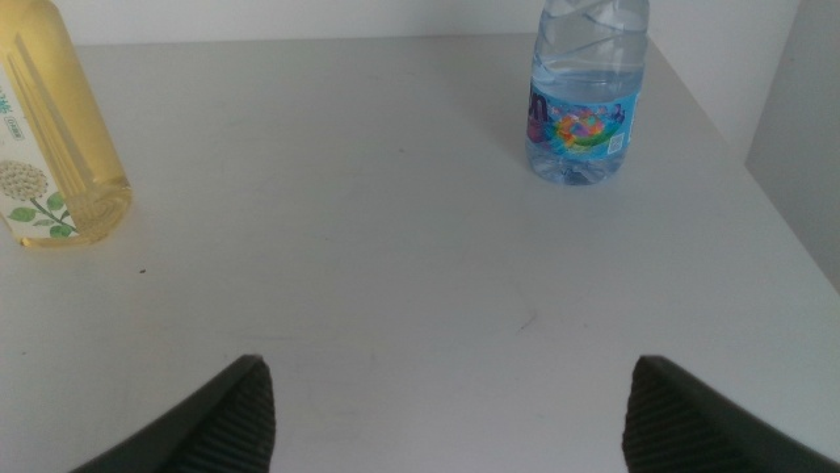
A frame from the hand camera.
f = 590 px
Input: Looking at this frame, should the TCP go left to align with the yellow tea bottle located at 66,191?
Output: Yep.
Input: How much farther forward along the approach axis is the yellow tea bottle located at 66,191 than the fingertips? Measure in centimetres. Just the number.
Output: 22.1
